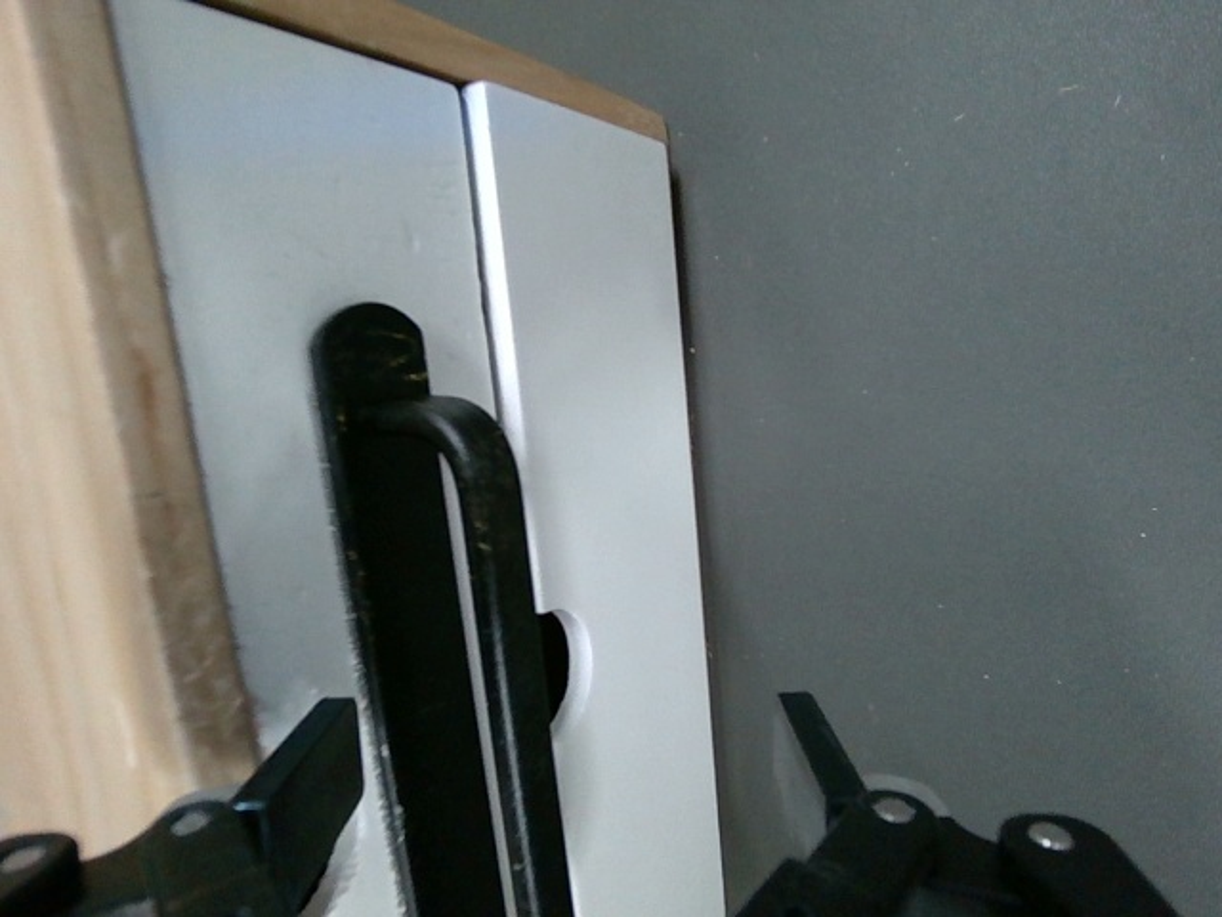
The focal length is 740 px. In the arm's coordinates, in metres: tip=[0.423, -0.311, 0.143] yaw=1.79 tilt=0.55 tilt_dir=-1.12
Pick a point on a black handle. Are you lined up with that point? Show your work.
Black handle: at (480, 612)
Spot straight below the gripper: (570, 746)
Gap right in the picture ≈ -0.012 m
Gap up in the picture ≈ 0.033 m
Picture right, in the arm's axes = (cos(yaw), sin(yaw)) = (cos(1.79), sin(1.79)) = (-0.217, 0.976)
Picture up, in the arm's axes = (-sin(yaw), cos(yaw)) = (-0.976, -0.217)
Move = gap right × picture right + gap up × picture up = -0.012 × (-0.217, 0.976) + 0.033 × (-0.976, -0.217) = (-0.030, -0.019) m
Target = tip + move = (0.423, -0.311) + (-0.030, -0.019) = (0.393, -0.330) m
Distance to move = √((-0.030)² + (-0.019)²) = 0.036 m
Lined up (within 0.02 m)? 0.036 ≥ 0.02, so no
